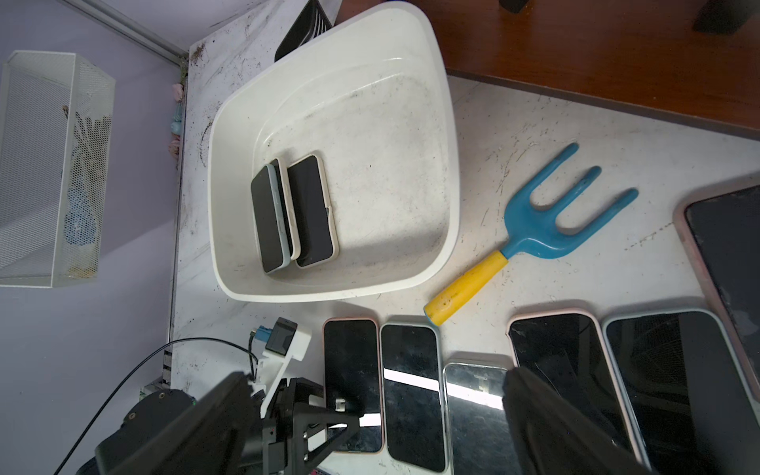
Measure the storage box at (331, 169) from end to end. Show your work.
Physical span ≈ 27.7 cm
Edges: (321, 35), (342, 298)
Span in the image = sqrt((342 - 321)^2 + (298 - 35)^2) = 264 px
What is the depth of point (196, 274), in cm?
54.6
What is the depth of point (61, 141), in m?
0.41
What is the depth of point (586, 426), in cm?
6.7
